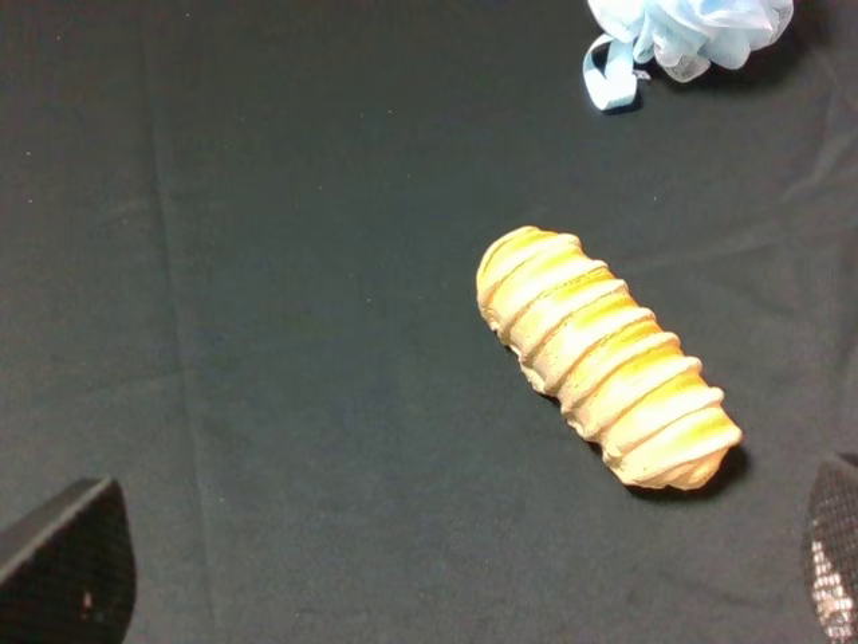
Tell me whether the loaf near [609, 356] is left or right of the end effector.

right

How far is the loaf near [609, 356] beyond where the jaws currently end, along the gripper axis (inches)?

8.7

